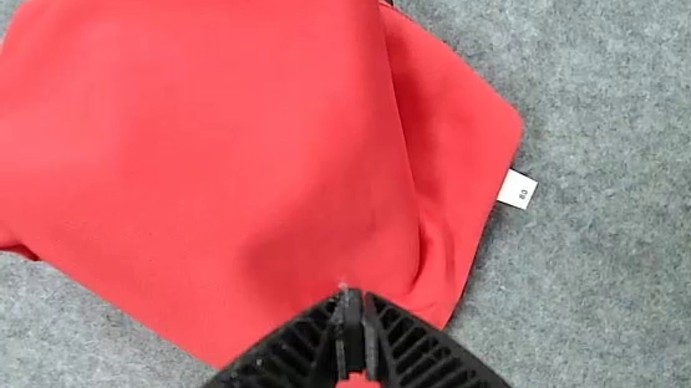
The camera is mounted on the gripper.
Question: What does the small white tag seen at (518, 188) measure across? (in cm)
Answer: 1.4

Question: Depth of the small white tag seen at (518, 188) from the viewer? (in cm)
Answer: 25.8

